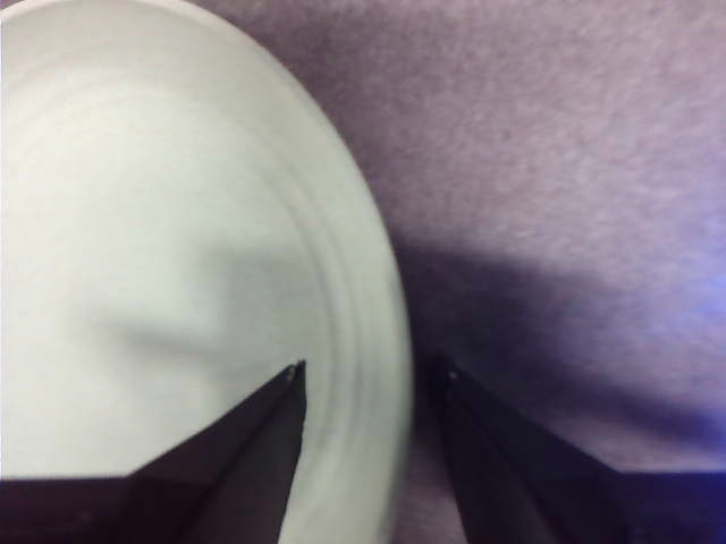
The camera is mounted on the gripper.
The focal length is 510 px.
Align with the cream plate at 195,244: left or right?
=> My answer: left.
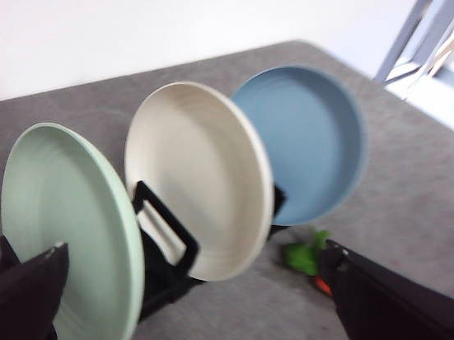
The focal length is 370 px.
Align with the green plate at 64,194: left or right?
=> My answer: left.
